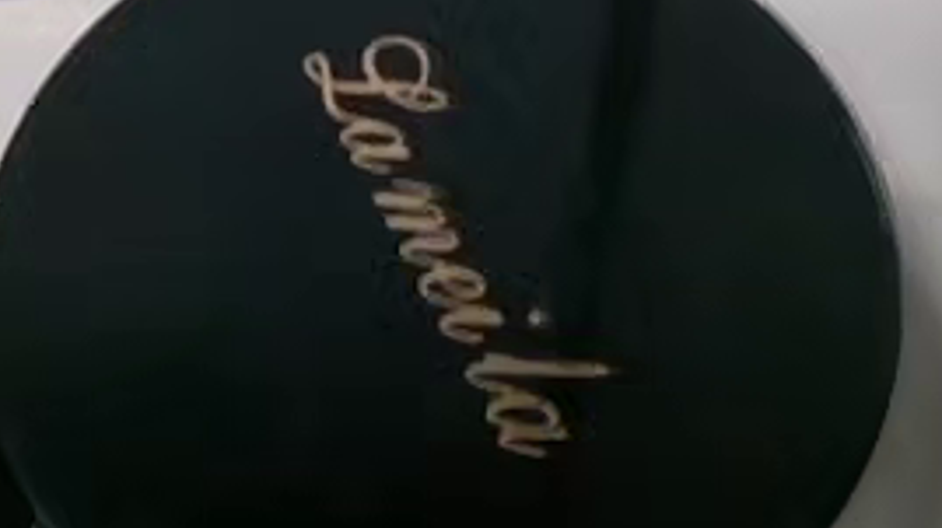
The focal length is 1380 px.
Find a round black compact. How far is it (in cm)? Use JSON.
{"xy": [439, 284], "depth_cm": 7.7}
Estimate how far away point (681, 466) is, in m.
0.07
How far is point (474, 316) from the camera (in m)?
0.08
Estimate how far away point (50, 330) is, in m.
0.08
